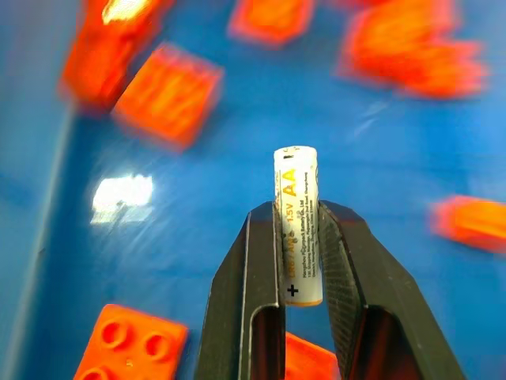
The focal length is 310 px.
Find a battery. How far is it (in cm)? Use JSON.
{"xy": [296, 162], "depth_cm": 9.9}
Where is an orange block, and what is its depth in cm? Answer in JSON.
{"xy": [134, 344], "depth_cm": 10.5}
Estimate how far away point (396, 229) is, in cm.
14.5
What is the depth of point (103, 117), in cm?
13.8
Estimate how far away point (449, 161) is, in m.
0.164
